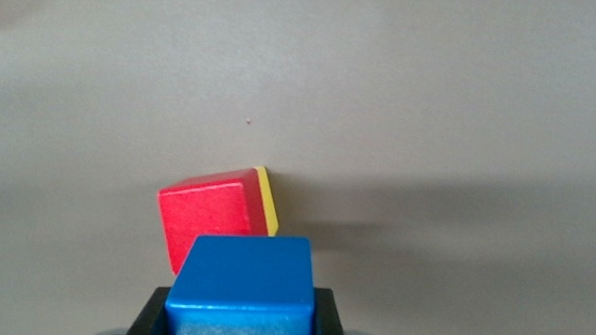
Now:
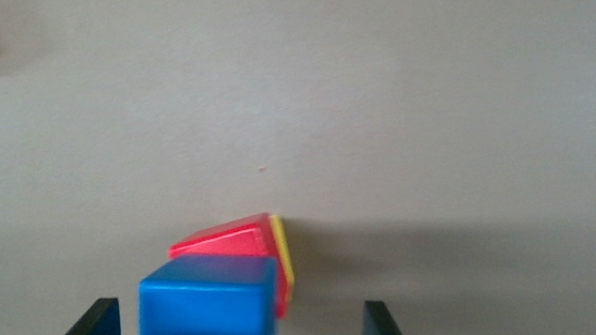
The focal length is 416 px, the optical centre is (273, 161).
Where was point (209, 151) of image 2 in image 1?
[198, 104]
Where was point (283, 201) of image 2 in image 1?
[268, 153]
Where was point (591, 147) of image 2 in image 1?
[571, 101]
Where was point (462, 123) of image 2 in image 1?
[445, 77]
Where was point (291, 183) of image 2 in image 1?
[277, 135]
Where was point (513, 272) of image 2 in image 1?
[487, 221]
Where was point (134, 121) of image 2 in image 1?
[125, 75]
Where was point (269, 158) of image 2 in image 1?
[255, 111]
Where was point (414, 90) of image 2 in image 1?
[398, 43]
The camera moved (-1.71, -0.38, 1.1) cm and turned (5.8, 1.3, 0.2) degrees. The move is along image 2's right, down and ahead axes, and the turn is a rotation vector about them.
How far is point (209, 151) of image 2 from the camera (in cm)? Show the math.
Match in image 1: (198, 104)
Lens distortion: small
Without the rotation = (198, 104) rotated by (-5.8, -1.3, -0.2) degrees = (189, 147)
Parallax in x = 189 - 209 = -20 px
Pixels from centre = 189 - 273 = -84 px
Depth = (focal length · move right - pixels from centre · move ahead) / parallax = (416 · (-1.71) - (-84) · 1.1) / (-20) = (-711.36 - (-92.4)) / (-20) = -618.96 / (-20) = 30.9 cm
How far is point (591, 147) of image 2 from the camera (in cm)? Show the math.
Match in image 1: (571, 101)
Lens distortion: small
Without the rotation = (571, 101) rotated by (-5.8, -1.3, -0.2) degrees = (554, 143)
Parallax in x = 554 - 591 = -37 px
Pixels from centre = 554 - 273 = 281 px
Depth = (focal length · move right - pixels from centre · move ahead) / parallax = (416 · (-1.71) - 281 · 1.1) / (-37) = (-711.36 - 309.1) / (-37) = -1020.46 / (-37) = 27.6 cm
